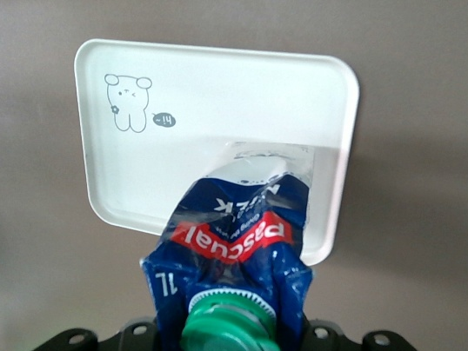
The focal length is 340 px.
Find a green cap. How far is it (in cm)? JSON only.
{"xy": [231, 343], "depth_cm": 10.4}
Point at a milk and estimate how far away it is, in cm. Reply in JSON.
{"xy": [231, 241], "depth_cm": 13.5}
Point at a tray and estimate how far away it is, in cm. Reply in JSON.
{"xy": [214, 102], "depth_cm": 35.3}
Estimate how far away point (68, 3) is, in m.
0.36
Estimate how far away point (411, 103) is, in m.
0.30
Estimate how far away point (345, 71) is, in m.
0.31
